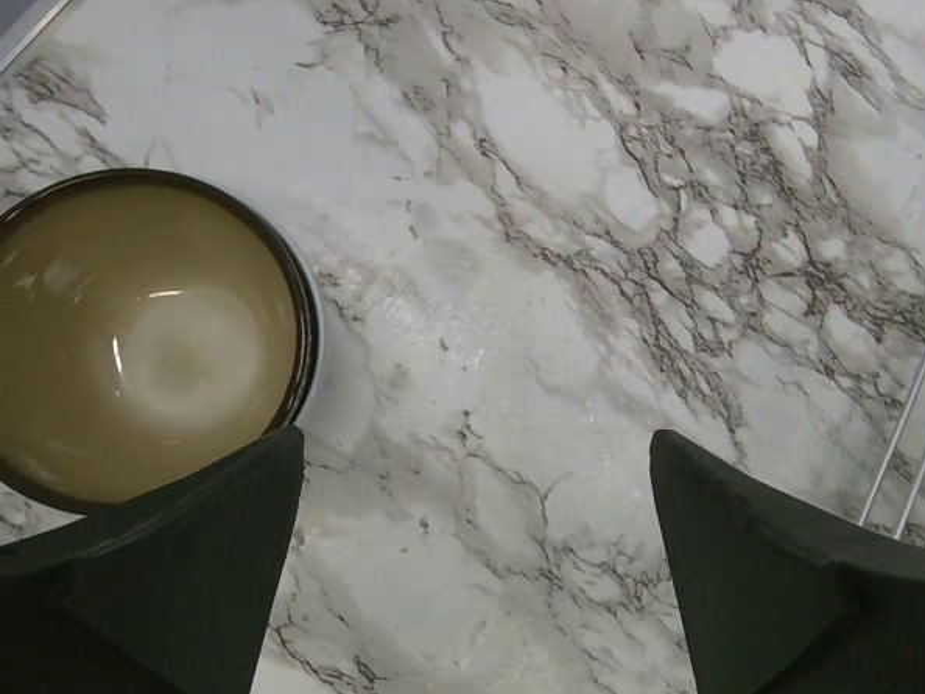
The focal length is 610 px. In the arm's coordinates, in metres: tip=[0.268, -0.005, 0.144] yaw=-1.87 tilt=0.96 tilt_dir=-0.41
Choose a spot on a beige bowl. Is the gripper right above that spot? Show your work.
Beige bowl: at (158, 311)
Spot straight below the gripper: (443, 431)
Error right in the picture: about -0.126 m
Error up in the picture: about 0.052 m
Picture right, in the arm's axes = (cos(yaw), sin(yaw)) = (cos(-1.87), sin(-1.87)) = (-0.295, -0.956)
Picture up, in the arm's axes = (-sin(yaw), cos(yaw)) = (0.956, -0.295)
Move = error right * picture right + error up * picture up = -0.126 * (-0.295, -0.956) + 0.052 * (0.956, -0.295) = (0.087, 0.105) m
New position = tip + move = (0.268, -0.005) + (0.087, 0.105) = (0.355, 0.100) m
Length of the move = sqrt(0.087^2 + 0.105^2) = 0.136 m
Lined up (within 0.02 m)? 0.136 >= 0.02, so no
